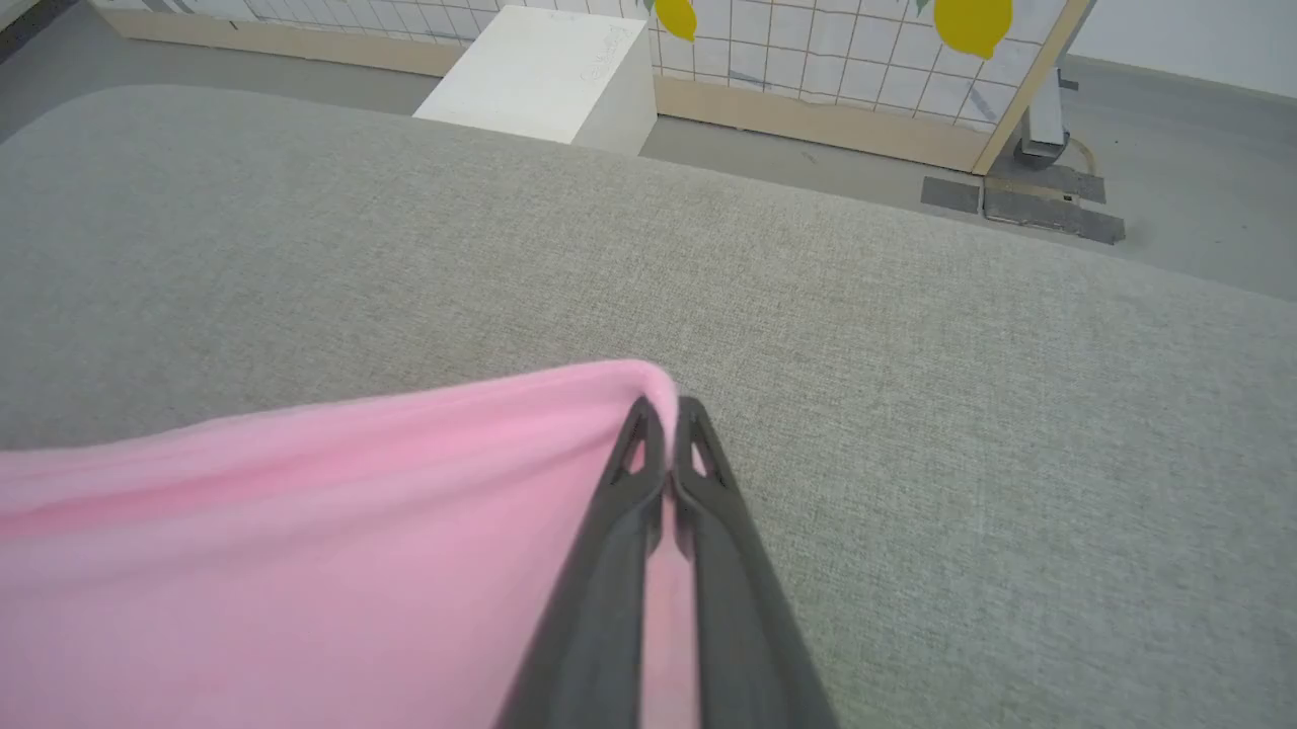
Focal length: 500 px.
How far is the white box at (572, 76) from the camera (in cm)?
66.4
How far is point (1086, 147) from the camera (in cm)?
64.0
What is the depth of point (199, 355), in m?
0.191
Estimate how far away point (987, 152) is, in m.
0.611
